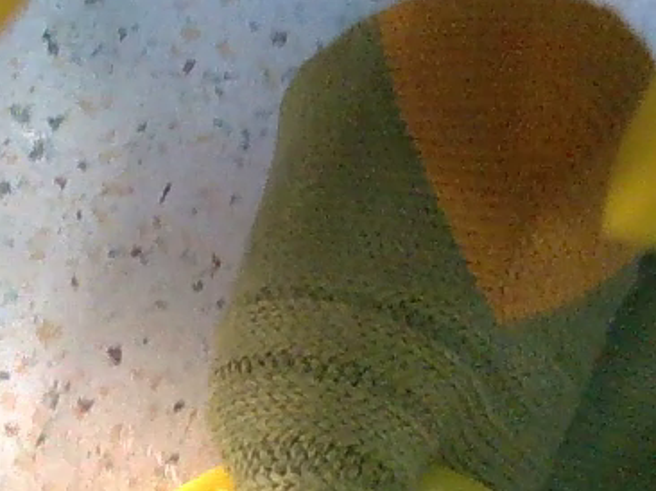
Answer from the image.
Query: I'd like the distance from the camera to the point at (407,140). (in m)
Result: 0.096
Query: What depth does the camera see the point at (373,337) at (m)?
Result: 0.084
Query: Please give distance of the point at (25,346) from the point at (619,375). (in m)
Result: 0.105
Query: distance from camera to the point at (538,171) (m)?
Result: 0.096
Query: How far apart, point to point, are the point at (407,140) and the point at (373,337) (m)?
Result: 0.029
